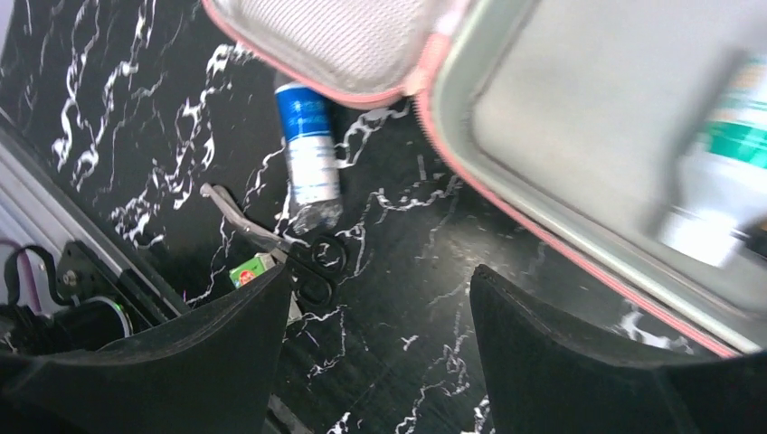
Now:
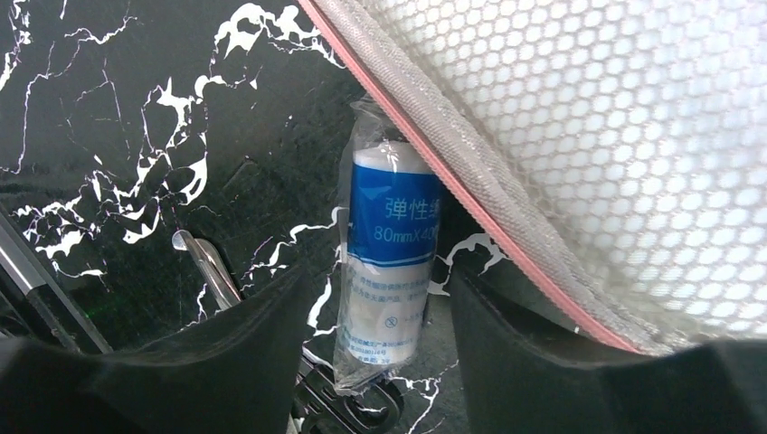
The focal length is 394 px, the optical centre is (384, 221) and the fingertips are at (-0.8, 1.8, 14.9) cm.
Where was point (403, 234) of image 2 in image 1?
[304, 118]
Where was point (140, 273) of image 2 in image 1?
[185, 226]
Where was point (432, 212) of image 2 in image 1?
[318, 106]
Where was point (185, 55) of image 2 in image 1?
[193, 83]
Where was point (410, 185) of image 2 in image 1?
[301, 95]
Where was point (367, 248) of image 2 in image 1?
[290, 132]
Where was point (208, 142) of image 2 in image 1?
[212, 126]
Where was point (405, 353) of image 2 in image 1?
[326, 192]
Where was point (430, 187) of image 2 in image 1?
[311, 94]
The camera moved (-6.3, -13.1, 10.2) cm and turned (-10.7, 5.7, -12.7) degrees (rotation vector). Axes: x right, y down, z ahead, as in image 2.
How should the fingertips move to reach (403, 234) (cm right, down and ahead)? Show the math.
Same point in image 1: (304, 118)
Lens distortion: small
Corrected for the turn = (304, 118) rotated by (10.7, -5.7, 12.7) degrees = (291, 9)
Disparity in y = 9 - 234 = -225 px
Pixels from centre = 9 - 221 = -212 px
Depth = (focal length * move down - pixels from centre * move ahead) / disparity = (394 * (-13.1) - (-212) * 10.2) / (-225) = (-5161.4 - (-2162.4)) / (-225) = -2999 / (-225) = 13.3 cm
Right of the camera = (x - centre x) * depth / focal length = (403 - 384) * 13.3 / 394 = 0.6 cm
Down from the camera = (y - centre y) * depth / focal length = (234 - 221) * 13.3 / 394 = 0.4 cm
From the fingertips = (right, down, depth) - fingertips = (0.6, 0.4, 13.3) - (-0.8, 1.8, 14.9) = (1.4, -1.4, -1.6) cm
Between the fingers? no
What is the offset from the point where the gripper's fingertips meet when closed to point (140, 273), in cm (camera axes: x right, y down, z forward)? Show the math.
Same point in image 1: (185, 226)
Lens distortion: small
Corrected for the turn = (185, 226) rotated by (10.7, -5.7, 12.7) degrees = (140, 98)
Disparity in y = 98 - 273 = -175 px
Pixels from centre = 98 - 221 = -123 px
Depth = (focal length * move down - pixels from centre * move ahead) / disparity = (394 * (-13.1) - (-123) * 10.2) / (-175) = (-5161.4 - (-1254.6)) / (-175) = -3906.8 / (-175) = 22.3 cm
Right of the camera ~ -14.0 cm
Down from the camera ~ 3.0 cm
From the fingertips = (right, down, depth) - fingertips = (-14.0, 3.0, 22.3) - (-0.8, 1.8, 14.9) = (-13.2, 1.2, 7.4) cm
Between the fingers? no
